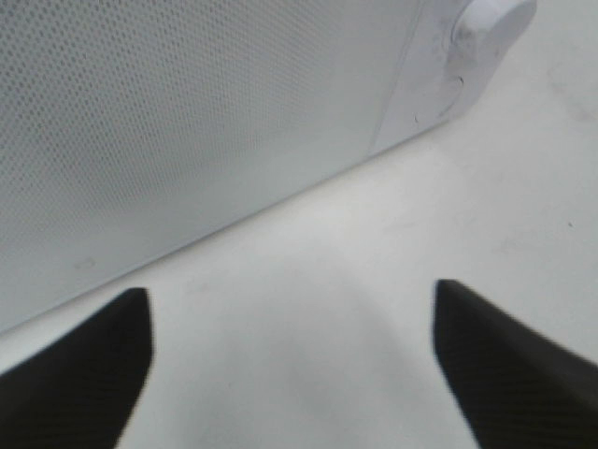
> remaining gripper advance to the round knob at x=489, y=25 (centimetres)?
I'd say 15.6 centimetres.
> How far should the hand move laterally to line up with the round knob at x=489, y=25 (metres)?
Approximately 0.102 metres to the right.
